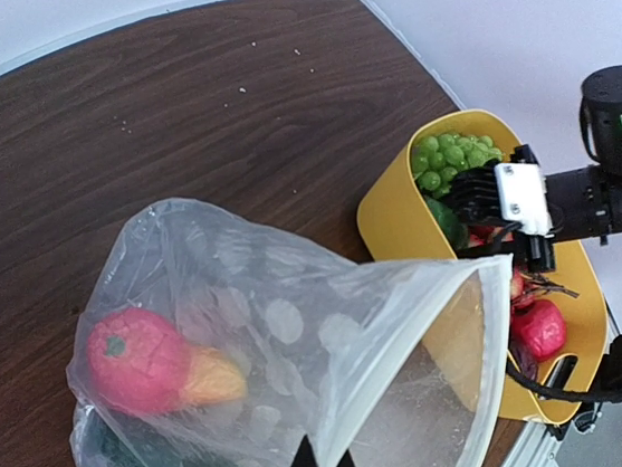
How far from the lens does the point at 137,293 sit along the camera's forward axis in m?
0.27

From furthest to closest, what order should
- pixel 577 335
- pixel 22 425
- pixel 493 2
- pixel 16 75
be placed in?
1. pixel 493 2
2. pixel 577 335
3. pixel 16 75
4. pixel 22 425

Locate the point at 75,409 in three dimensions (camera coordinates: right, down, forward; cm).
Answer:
(-18.3, 13.2, 22.8)

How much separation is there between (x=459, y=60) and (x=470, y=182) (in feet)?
1.49

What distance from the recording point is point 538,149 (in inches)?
21.02

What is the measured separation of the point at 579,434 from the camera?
0.42 metres

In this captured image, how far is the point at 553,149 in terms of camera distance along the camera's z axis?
51.6 cm

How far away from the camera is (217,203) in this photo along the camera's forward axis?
33.9cm

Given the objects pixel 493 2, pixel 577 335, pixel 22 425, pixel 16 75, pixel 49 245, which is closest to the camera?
pixel 22 425

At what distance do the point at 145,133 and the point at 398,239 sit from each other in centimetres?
26.0

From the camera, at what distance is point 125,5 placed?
373 mm

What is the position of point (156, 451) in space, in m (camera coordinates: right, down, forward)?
(-0.109, 0.150, 0.216)

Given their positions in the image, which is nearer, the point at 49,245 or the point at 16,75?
the point at 49,245

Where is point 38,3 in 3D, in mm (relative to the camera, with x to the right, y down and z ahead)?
(-293, -252, 281)

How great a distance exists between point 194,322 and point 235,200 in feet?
0.42

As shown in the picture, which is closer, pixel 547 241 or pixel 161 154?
pixel 547 241

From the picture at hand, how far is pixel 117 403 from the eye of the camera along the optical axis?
0.631ft

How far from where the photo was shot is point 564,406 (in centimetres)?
28.1

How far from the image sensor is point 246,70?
0.41m

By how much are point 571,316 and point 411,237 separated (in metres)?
0.27

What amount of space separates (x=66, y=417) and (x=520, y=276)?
0.45 meters

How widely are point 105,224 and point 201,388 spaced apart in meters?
0.17

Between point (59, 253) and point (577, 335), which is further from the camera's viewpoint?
point (577, 335)
